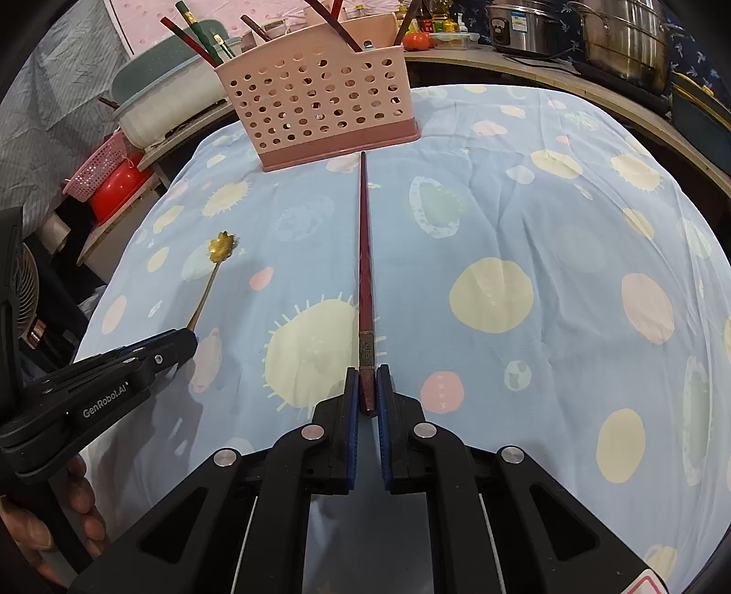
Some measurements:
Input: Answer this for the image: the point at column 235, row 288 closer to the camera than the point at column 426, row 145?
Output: Yep.
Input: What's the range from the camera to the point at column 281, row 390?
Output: Approximately 133 mm.
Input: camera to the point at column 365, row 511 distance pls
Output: Approximately 94 mm.
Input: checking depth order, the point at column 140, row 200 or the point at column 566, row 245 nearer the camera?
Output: The point at column 566, row 245.
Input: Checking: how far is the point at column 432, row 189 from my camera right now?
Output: Approximately 197 mm.
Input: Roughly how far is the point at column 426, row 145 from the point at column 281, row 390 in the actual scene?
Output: Approximately 246 mm.
